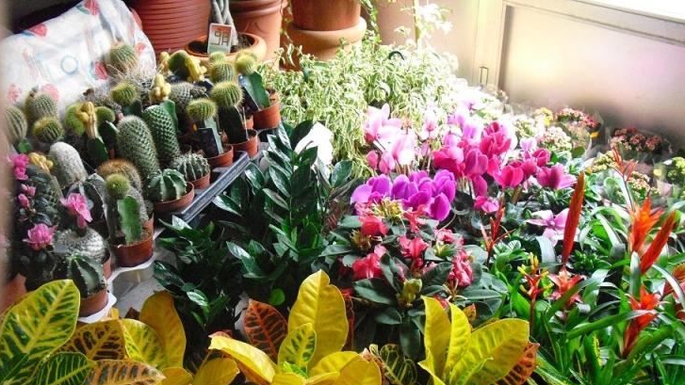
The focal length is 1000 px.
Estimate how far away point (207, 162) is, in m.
2.205
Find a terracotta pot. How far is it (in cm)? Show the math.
Location: (325, 39)
Endpoints: (290, 41), (365, 34)
Span in pixels = √((365 - 290)² + (41 - 34)²) = 75 px
Actual span ≈ 24.3 cm
Depth = focal length × actual span / span in pixels = 1000 × 24.3 / 75 = 324.0 cm
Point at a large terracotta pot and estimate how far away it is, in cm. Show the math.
Location: (204, 56)
Endpoints: (186, 49), (266, 46)
Span in pixels = √((266 - 186)² + (49 - 46)²) = 80 px
Actual span ≈ 22.9 cm
Depth = focal length × actual span / span in pixels = 1000 × 22.9 / 80 = 286.2 cm
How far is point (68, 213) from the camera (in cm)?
186.8
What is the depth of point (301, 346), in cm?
166.6
